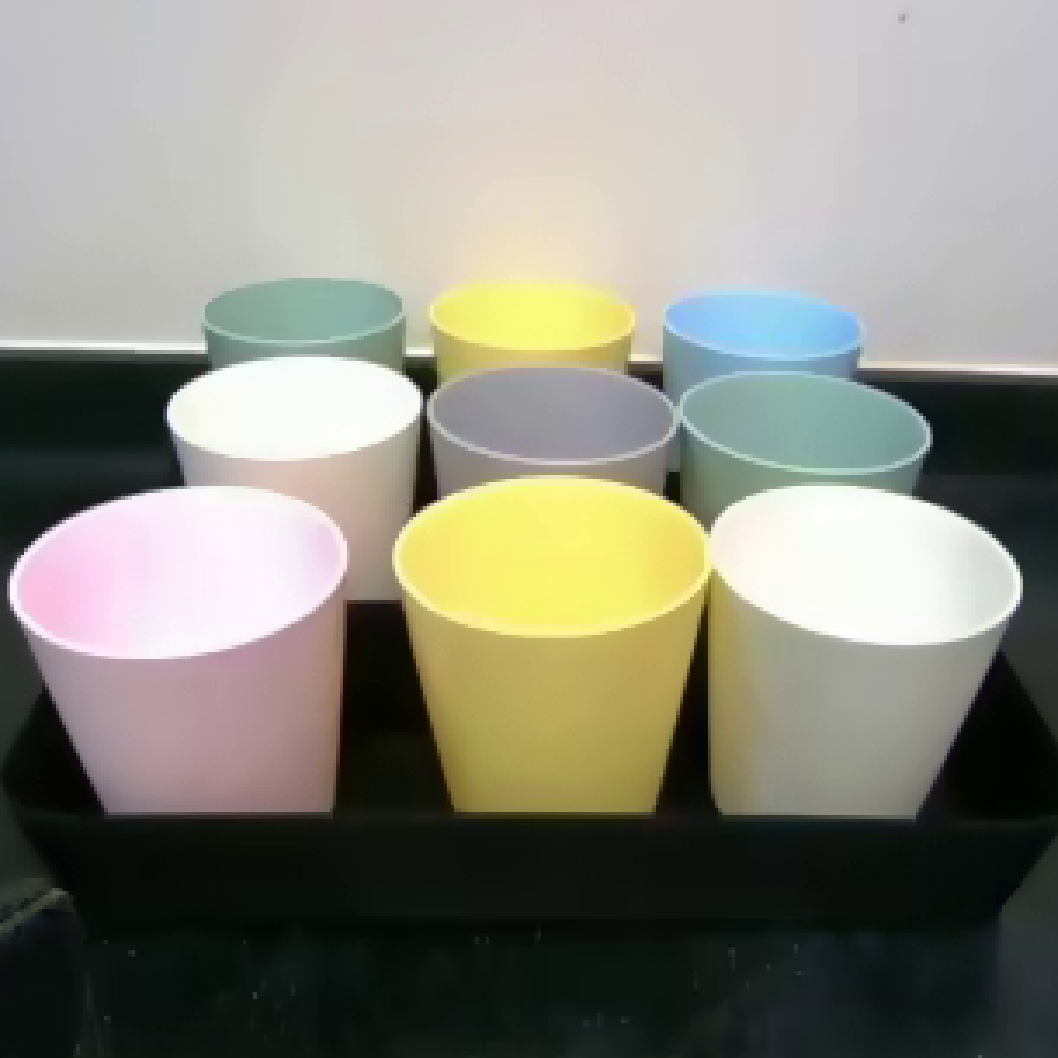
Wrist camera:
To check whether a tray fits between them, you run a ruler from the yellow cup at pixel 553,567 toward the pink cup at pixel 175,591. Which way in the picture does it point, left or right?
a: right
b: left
b
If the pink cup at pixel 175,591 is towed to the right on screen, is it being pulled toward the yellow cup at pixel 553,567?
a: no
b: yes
b
